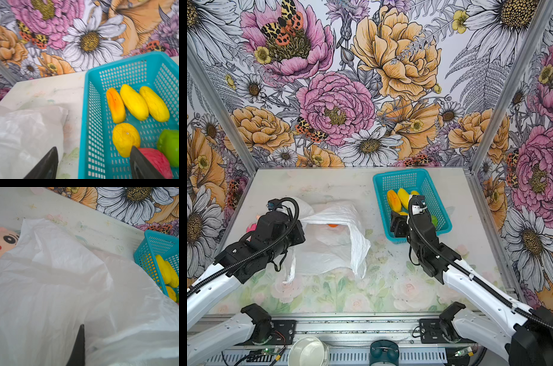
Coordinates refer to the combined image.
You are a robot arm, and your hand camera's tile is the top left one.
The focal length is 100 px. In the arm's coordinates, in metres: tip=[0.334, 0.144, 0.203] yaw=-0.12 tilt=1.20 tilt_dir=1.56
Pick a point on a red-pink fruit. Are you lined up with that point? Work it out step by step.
Red-pink fruit: at (156, 161)
Going straight down, the gripper lands at: (117, 173)
Gap right in the picture ≈ 0.085 m
Gap up in the picture ≈ 0.015 m
Picture right, in the arm's axes = (cos(yaw), sin(yaw)) = (cos(-0.12), sin(-0.12)) = (0.993, -0.120)
Picture up, in the arm's axes = (-sin(yaw), cos(yaw)) = (0.120, 0.993)
Move = gap right * picture right + gap up * picture up = 0.085 * (0.993, -0.120) + 0.015 * (0.120, 0.993) = (0.086, 0.005) m
Goal = tip + move = (0.334, 0.144) + (0.086, 0.005) = (0.420, 0.149) m
Length of the move = sqrt(0.086^2 + 0.005^2) = 0.086 m
Lined up (within 0.02 m)? 0.086 >= 0.02, so no
